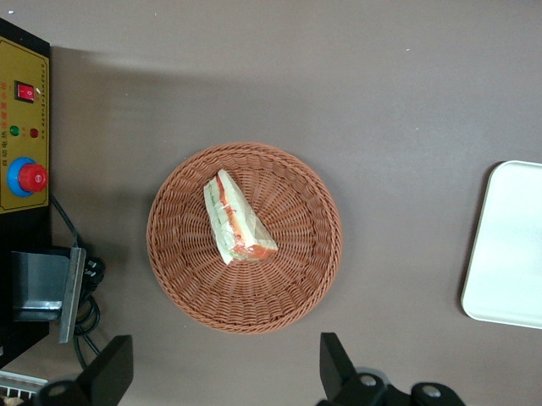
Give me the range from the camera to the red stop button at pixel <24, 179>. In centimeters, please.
46.8 cm
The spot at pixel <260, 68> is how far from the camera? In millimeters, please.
512 mm
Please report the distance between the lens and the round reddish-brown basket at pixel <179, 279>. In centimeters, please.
52.3 cm
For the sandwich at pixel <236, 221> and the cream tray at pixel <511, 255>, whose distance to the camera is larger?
the cream tray
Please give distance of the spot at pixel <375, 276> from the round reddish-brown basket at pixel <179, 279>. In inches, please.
12.7 in
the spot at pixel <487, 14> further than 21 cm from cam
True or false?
true
